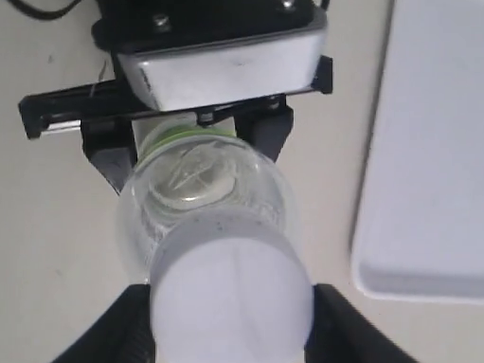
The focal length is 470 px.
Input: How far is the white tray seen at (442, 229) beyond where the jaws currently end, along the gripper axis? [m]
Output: 0.277 m
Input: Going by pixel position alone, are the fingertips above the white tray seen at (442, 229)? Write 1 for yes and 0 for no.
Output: 0
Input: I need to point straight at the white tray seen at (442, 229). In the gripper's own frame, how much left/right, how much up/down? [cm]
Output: right: 19.5 cm / down: 10.6 cm
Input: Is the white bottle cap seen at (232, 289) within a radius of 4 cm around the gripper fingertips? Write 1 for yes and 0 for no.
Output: 1
